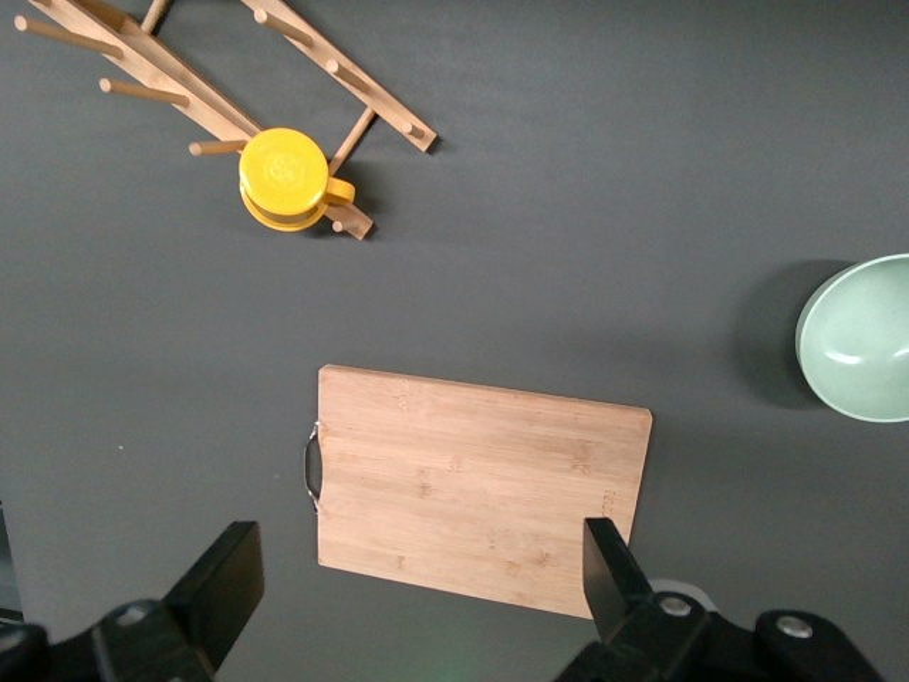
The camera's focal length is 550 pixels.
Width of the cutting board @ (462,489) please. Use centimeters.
Something like 32.3 centimeters.
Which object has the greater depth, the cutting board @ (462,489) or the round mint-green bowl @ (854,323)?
It would be the cutting board.
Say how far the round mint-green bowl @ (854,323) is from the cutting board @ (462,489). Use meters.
Just about 0.387 meters.
